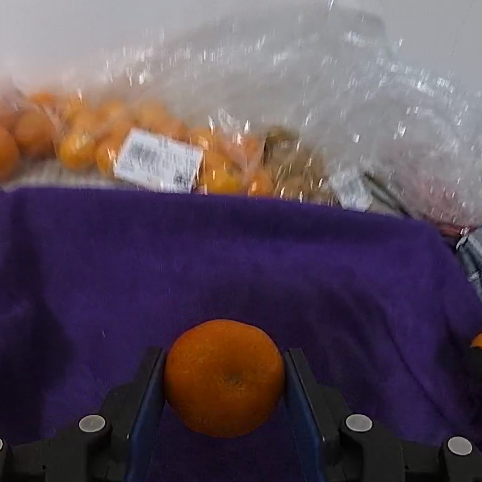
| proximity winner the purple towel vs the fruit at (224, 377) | The fruit |
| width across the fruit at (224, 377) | 3.8 centimeters |
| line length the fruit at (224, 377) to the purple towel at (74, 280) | 11.1 centimeters |
